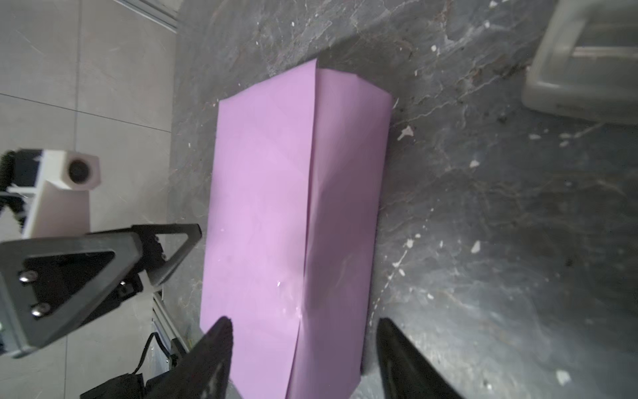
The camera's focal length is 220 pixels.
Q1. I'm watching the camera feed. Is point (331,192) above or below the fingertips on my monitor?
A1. above

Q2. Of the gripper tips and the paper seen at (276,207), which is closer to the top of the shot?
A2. the paper seen at (276,207)

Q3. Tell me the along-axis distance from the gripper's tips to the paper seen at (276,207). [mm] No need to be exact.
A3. 58

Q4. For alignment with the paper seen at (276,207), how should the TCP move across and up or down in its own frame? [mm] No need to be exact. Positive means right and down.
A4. [-16, -22]

